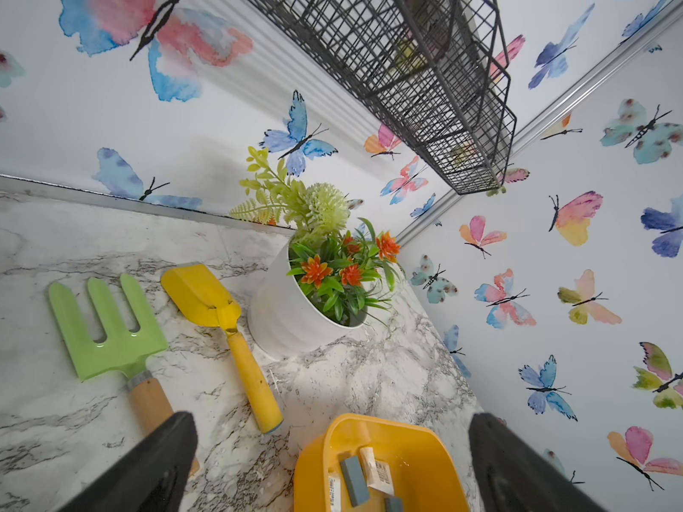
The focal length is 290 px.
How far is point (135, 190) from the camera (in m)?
0.374
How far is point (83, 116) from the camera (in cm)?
28.6
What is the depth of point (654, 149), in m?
0.620
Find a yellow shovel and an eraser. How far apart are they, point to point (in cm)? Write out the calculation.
Yellow shovel: pixel (194, 289), depth: about 32.1 cm
Eraser: pixel (350, 464), depth: about 34.7 cm
Offset across the image: about 26.7 cm
Depth offset = 34.7 - 32.1 = 2.6 cm
Straight-line distance = sqrt(offset across the image^2 + depth offset^2) = sqrt(26.7^2 + 2.6^2) = 26.8 cm
